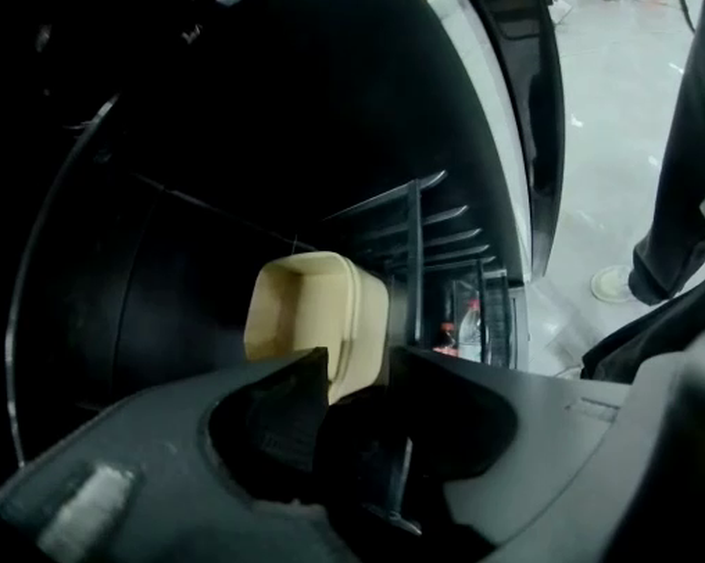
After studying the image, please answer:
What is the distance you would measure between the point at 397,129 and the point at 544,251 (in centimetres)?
47.3

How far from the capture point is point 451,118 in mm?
110

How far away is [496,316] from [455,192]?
0.495 meters

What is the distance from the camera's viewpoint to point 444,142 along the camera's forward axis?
13.1 centimetres

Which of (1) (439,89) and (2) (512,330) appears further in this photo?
(2) (512,330)

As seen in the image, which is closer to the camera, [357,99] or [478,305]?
[357,99]

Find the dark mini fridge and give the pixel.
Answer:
[186,218]

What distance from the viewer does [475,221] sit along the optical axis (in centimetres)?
24.0

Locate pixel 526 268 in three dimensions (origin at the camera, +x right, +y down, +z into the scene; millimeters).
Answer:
(467, -21, 468)

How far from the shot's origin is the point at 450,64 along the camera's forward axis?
74 mm

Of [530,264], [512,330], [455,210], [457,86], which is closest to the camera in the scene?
[457,86]

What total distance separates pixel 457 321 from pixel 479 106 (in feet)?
1.534

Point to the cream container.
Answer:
(317,319)

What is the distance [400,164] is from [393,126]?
0.126ft

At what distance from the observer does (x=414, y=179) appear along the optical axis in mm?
174

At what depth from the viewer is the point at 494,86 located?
0.279 feet

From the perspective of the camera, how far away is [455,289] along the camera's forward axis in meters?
0.496

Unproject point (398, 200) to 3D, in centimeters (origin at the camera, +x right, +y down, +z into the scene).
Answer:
(4.7, -8.1, 19.8)

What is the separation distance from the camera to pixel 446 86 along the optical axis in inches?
3.48
